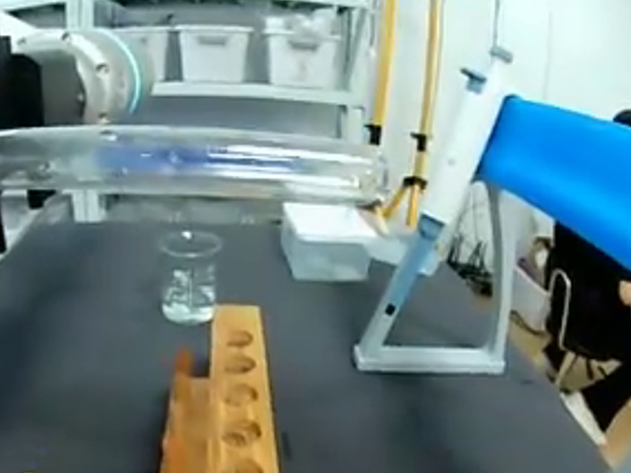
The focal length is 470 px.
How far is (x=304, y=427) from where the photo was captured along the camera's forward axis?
1.150ft

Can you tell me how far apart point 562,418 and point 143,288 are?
0.49m

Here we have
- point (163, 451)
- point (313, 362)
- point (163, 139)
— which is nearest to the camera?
point (163, 139)

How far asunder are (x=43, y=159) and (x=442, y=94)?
101.13 inches

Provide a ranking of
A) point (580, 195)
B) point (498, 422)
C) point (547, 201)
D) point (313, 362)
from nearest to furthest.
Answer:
point (580, 195), point (547, 201), point (498, 422), point (313, 362)

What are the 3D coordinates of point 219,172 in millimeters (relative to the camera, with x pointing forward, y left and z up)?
(136, 27, 19)

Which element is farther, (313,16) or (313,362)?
(313,16)

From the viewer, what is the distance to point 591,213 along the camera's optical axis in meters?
0.22

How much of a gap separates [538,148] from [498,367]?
10.27 inches

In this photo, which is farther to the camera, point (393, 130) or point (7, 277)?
point (393, 130)

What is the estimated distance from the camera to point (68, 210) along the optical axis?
2.03 meters

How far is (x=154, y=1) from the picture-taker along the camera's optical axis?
6.314ft

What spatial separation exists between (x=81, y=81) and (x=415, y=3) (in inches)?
94.97

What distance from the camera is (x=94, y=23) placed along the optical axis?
1625 mm

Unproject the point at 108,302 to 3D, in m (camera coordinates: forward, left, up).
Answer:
(0.493, 0.234, -0.071)

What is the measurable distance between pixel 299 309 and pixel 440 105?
86.87 inches

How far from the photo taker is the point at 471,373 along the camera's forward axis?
1.484ft

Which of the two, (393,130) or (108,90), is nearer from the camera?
(108,90)

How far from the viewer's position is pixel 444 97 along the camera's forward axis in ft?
8.04

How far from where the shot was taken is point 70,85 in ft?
0.76

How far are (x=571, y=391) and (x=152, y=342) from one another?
176.0 cm

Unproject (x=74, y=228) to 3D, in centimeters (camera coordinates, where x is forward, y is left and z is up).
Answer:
(70.9, 39.4, 2.3)

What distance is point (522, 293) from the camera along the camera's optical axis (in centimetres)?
231.5
